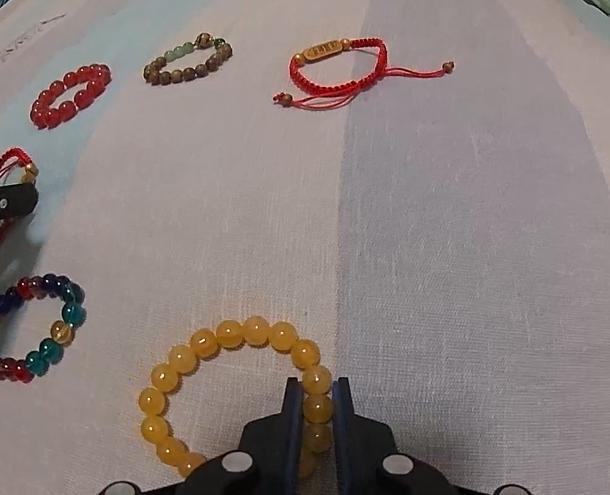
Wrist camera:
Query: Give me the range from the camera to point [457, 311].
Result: Roughly 13.1 centimeters.
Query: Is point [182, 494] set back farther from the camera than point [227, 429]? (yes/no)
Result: No.
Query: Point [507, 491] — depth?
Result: Roughly 5.4 centimeters.
